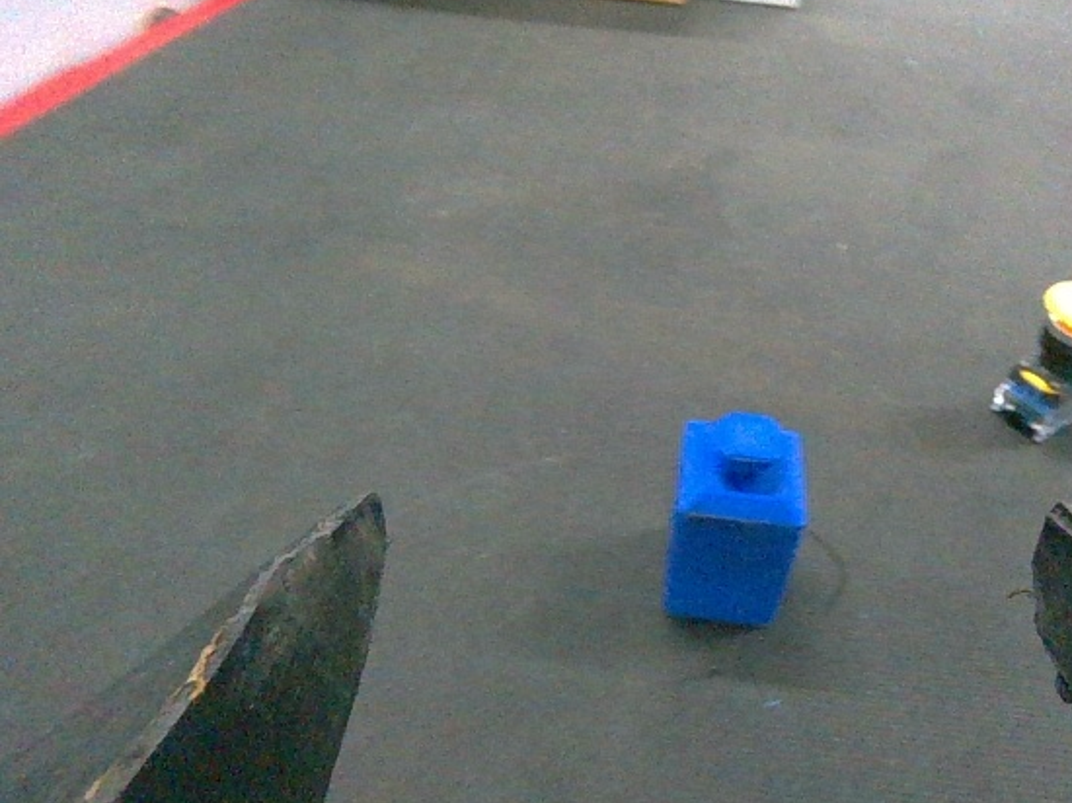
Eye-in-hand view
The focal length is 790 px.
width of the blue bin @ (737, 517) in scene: 4.5 centimeters
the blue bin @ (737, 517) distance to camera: 27.4 centimeters
